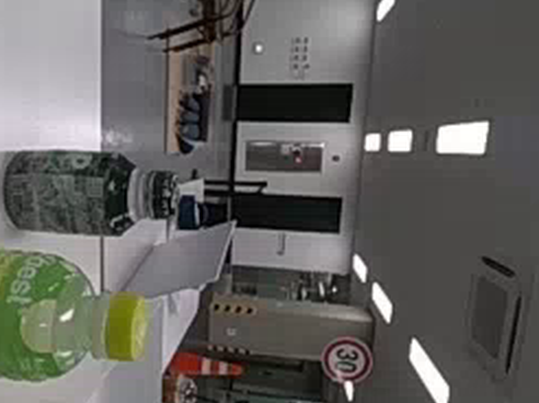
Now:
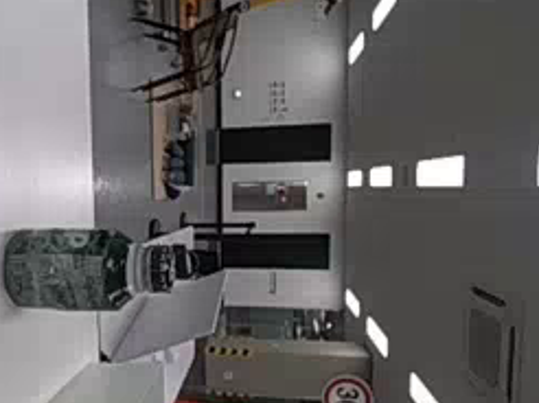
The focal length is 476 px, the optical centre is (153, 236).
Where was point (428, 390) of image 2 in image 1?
[427, 356]
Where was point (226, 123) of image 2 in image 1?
[244, 79]
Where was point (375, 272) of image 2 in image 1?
[385, 238]
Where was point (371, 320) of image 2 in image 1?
[377, 286]
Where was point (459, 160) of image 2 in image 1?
[483, 126]
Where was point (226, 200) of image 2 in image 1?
[240, 158]
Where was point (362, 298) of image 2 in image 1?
[370, 264]
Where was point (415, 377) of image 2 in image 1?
[415, 343]
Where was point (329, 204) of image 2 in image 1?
[344, 168]
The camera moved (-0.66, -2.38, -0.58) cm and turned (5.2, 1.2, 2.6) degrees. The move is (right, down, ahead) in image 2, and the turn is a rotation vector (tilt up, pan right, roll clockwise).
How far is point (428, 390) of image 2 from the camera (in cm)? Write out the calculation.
Match in image 1: (427, 356)
Lens distortion: small
Corrected for the turn = (427, 356) rotated by (-5.2, -1.2, -2.6) degrees = (427, 389)
Parallax in x = 427 - 428 = -1 px, too small to triangulate
Depth ≈ 479.4 cm
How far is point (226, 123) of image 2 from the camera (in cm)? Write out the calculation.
Match in image 1: (244, 79)
Lens distortion: small
Corrected for the turn = (244, 79) rotated by (-5.2, -1.2, -2.6) degrees = (225, 123)
Parallax in x = 225 - 226 = -1 px, too small to triangulate
Depth ≈ 965.7 cm
